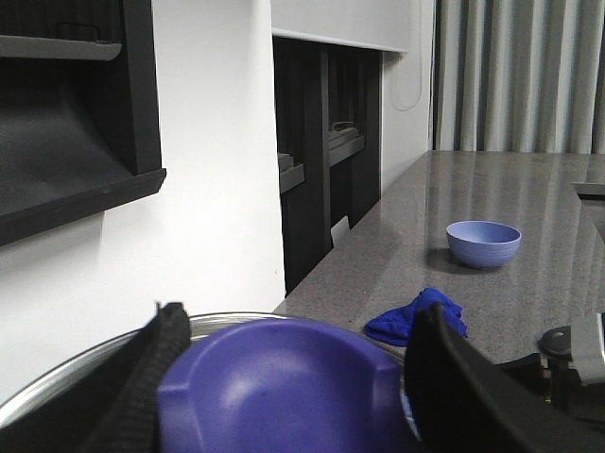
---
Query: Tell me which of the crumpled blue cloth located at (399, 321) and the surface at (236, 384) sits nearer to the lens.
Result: the surface at (236, 384)
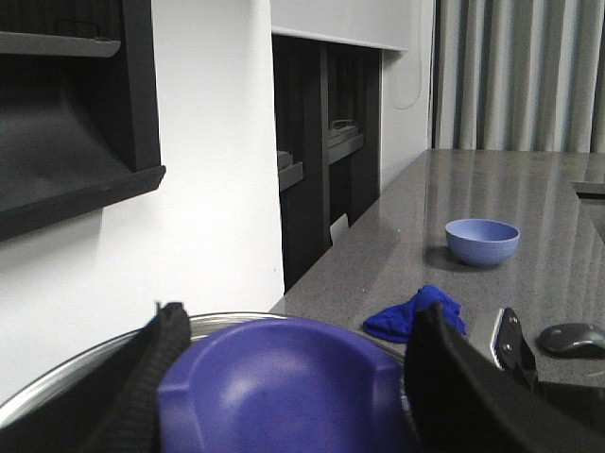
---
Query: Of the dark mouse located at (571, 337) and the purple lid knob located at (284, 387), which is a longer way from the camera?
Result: the dark mouse
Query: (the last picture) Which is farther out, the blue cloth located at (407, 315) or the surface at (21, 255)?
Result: the blue cloth located at (407, 315)
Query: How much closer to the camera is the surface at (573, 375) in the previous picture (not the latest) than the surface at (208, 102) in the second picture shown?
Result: 18.1 cm
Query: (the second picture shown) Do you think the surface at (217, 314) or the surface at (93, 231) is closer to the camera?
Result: the surface at (217, 314)
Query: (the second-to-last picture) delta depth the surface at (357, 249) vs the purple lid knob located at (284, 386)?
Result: approximately 102.2 cm
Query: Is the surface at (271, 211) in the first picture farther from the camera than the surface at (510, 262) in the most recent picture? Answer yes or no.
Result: no
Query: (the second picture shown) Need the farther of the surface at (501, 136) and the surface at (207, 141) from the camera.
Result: the surface at (501, 136)
